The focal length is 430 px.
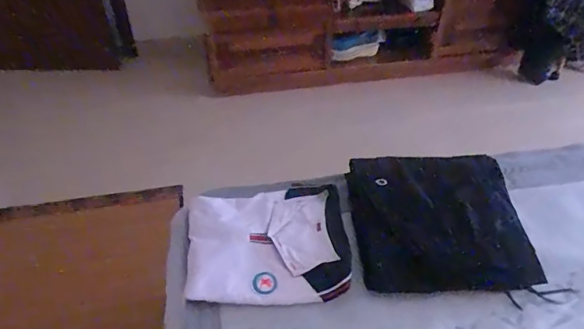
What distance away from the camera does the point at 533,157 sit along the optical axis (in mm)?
1014

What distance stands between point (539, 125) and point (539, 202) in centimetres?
138.0

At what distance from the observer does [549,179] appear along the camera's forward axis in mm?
969

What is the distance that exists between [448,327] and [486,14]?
1.57 metres

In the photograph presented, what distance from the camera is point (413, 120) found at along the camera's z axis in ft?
7.30

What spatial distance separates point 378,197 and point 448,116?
1.51 metres

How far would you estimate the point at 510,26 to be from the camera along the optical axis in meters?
1.90

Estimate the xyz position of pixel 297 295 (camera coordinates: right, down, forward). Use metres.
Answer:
(0.010, 0.224, 0.740)

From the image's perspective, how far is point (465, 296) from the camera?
29.83 inches

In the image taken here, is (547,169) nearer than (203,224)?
No

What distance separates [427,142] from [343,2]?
2.955 feet

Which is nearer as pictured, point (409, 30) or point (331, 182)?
point (331, 182)

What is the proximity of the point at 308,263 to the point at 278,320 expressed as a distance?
0.11 m

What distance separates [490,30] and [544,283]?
1.47 m

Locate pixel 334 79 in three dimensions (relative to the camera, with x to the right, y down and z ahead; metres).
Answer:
(0.199, -0.396, 2.035)

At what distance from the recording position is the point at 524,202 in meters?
0.91

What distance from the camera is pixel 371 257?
779mm

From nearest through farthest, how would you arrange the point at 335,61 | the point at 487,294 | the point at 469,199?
the point at 487,294, the point at 469,199, the point at 335,61

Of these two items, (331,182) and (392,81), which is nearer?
(331,182)

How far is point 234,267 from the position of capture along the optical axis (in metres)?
0.76

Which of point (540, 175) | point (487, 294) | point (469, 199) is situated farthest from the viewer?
point (540, 175)

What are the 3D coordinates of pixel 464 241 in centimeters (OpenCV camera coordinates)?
(32.0, 14.2, 80.4)

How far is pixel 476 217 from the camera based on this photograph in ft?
2.73
